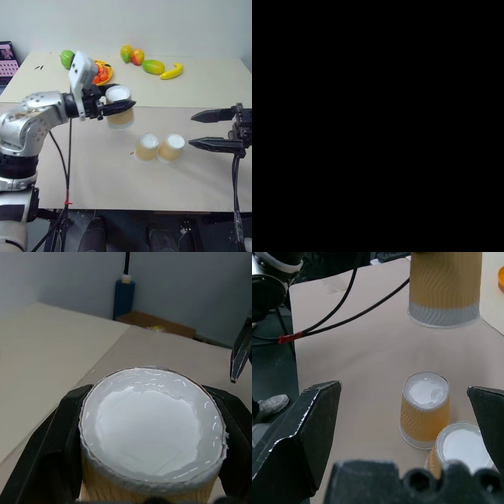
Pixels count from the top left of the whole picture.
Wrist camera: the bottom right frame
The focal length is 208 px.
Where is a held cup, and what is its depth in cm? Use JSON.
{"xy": [445, 289], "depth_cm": 23.3}
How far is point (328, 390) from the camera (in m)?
0.082
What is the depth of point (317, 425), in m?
0.069
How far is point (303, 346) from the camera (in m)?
0.420
